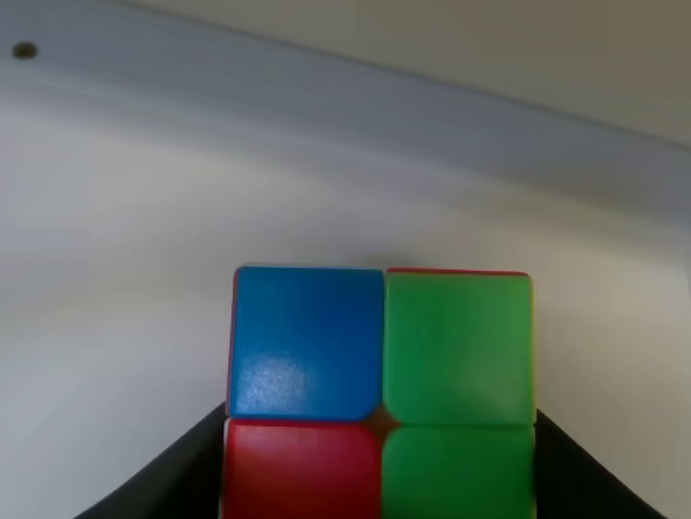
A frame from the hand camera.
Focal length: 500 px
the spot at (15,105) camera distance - 6.9 in
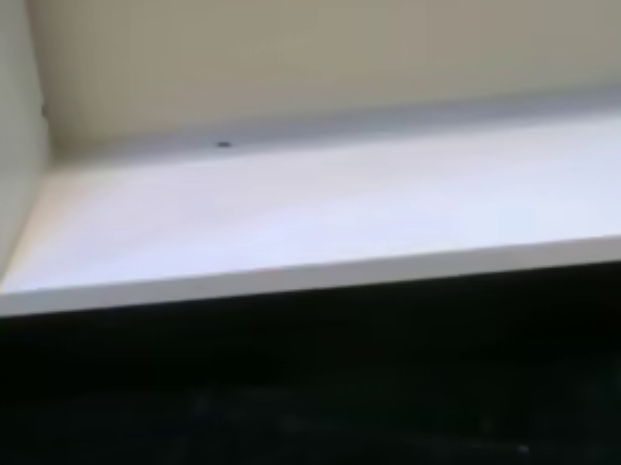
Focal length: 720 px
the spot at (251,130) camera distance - 18.7 in
